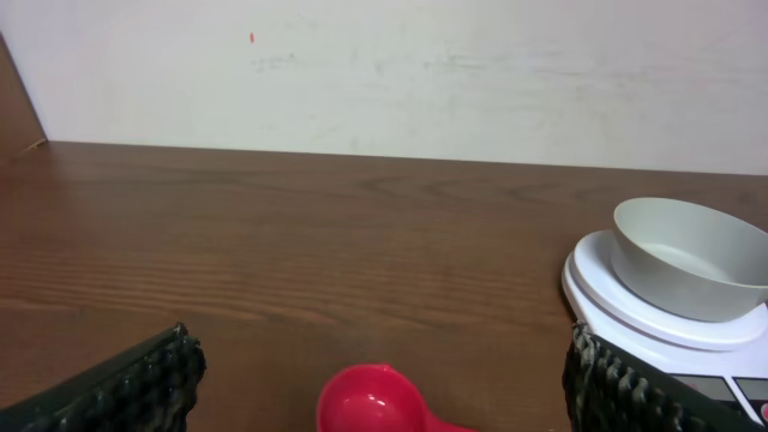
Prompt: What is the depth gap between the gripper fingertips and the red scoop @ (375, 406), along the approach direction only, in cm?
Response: 9.6 cm

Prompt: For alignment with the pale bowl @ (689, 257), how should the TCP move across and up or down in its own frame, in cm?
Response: right by 26.8 cm and down by 11.2 cm

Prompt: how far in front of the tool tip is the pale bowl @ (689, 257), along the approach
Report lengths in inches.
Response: 8.8 in

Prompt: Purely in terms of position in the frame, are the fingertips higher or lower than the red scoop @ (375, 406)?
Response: higher

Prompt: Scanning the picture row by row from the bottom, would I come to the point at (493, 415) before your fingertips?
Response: yes

